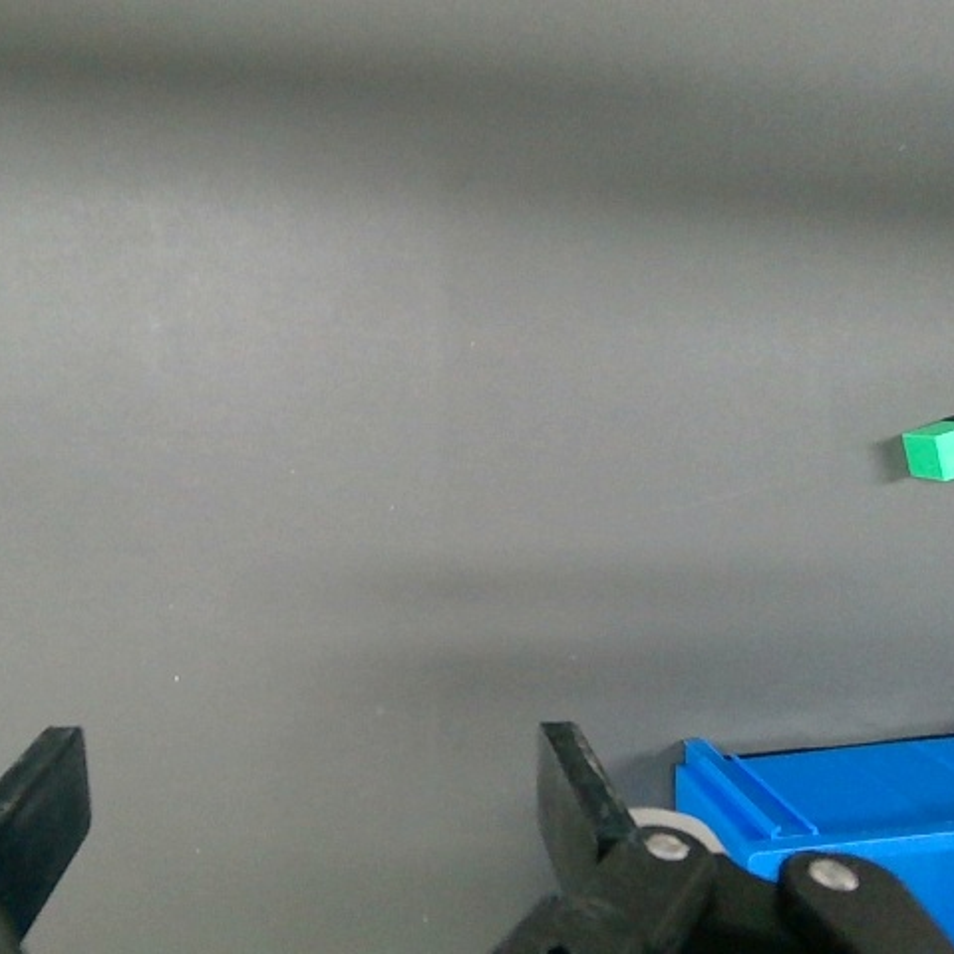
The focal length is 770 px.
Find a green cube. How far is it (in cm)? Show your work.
Pixel: (947, 448)
Edges: (939, 422), (953, 478)
Span in pixels = √((953 − 939)² + (478 − 422)²) = 58 px
True span ≈ 4.4 cm
Distance = focal length × true span ÷ span in pixels = 770 × 4.4 ÷ 58 = 58.4 cm
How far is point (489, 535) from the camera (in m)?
0.59
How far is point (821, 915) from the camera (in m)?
0.09
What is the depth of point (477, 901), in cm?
62.6
